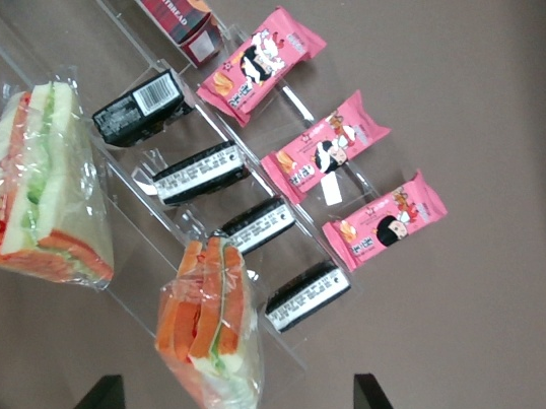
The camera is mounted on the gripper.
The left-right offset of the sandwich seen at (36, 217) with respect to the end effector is 12 cm to the left.
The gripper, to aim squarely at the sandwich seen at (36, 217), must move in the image up.
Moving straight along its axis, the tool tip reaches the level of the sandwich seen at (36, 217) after 6 cm.
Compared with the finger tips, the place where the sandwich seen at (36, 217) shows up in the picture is higher.
